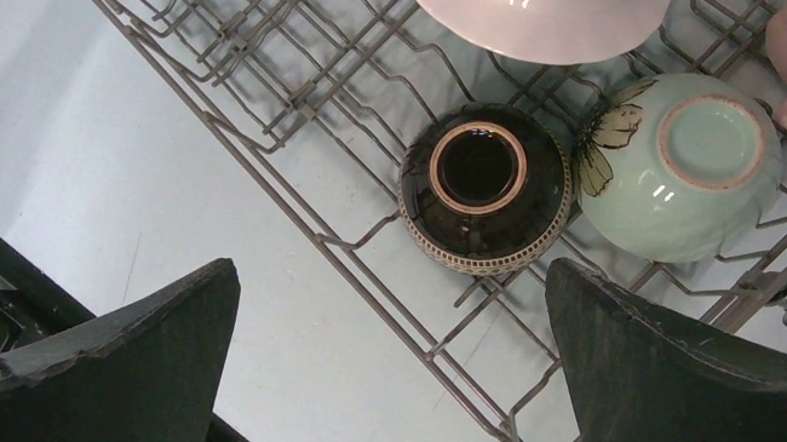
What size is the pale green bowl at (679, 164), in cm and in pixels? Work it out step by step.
True size ≈ 11.0 cm
Edges: (667, 74), (690, 261)
Apparent size = √((690 - 667)² + (261 - 74)²) = 188 px
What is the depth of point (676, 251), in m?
0.301
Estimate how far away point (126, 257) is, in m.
0.408
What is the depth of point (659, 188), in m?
0.279
